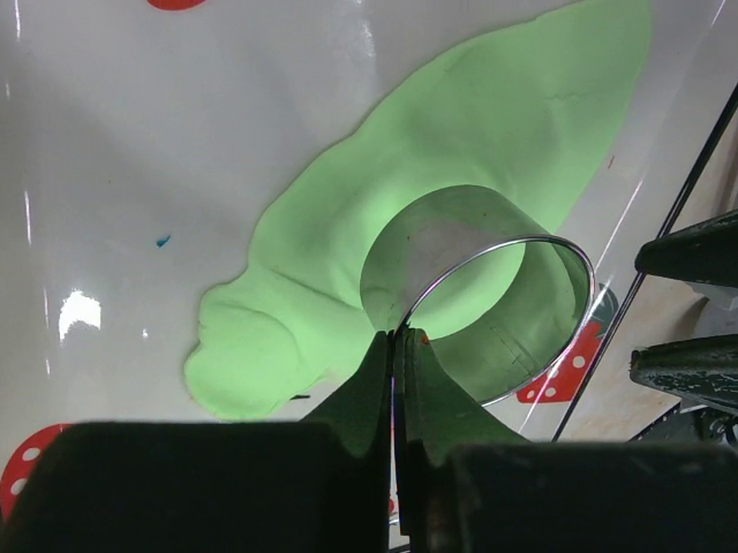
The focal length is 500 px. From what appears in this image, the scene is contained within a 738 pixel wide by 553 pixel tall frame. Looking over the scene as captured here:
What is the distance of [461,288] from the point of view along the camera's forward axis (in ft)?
0.603

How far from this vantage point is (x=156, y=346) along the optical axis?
17.1cm

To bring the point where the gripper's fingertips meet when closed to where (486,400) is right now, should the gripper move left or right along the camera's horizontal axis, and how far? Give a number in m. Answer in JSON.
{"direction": "right", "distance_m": 0.030}

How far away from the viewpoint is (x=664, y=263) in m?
0.151

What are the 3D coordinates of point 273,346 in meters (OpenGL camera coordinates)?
(-0.035, -0.026, -0.188)

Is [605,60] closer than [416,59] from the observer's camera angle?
No

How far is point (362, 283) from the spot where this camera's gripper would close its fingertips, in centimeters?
2.8

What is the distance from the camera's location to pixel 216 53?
0.132 metres

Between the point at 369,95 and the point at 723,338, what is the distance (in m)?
0.120

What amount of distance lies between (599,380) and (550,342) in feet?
0.529

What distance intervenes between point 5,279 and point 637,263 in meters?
0.188

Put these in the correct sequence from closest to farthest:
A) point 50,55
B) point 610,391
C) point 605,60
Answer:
point 50,55
point 605,60
point 610,391

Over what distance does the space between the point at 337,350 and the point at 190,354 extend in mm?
55

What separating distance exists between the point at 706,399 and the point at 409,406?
0.325ft

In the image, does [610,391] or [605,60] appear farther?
[610,391]

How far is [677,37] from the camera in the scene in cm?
18.3

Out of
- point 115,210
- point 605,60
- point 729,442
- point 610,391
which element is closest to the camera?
point 115,210

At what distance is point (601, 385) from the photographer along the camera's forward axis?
12.17 inches

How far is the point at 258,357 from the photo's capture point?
0.619 feet

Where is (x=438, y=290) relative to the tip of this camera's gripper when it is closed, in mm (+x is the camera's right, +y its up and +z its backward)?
(15, 14, -32)

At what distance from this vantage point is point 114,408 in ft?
0.585

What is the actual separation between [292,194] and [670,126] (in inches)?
6.57

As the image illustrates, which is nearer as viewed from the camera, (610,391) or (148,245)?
(148,245)

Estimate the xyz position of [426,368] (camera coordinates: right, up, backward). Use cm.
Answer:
(1.3, -2.1, -11.4)

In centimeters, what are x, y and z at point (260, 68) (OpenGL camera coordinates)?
(-2.9, 5.7, -13.7)

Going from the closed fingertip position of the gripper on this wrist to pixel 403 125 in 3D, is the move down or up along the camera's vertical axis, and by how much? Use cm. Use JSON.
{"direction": "up", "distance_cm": 6.8}

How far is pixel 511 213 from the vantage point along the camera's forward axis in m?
0.149
